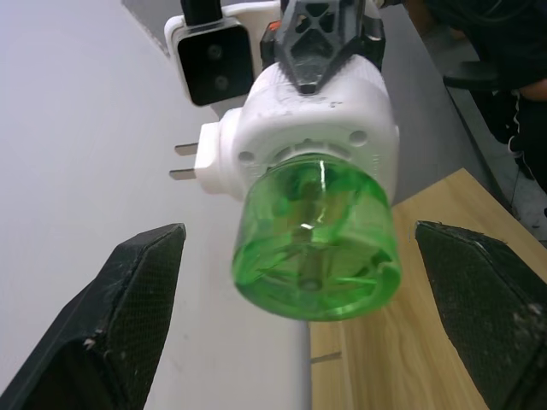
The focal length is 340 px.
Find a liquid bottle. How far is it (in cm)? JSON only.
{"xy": [315, 242], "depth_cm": 7.9}
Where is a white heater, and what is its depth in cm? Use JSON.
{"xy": [312, 115], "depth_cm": 9.3}
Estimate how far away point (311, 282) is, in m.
0.089
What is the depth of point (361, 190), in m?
0.088
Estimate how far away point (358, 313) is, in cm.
9.7
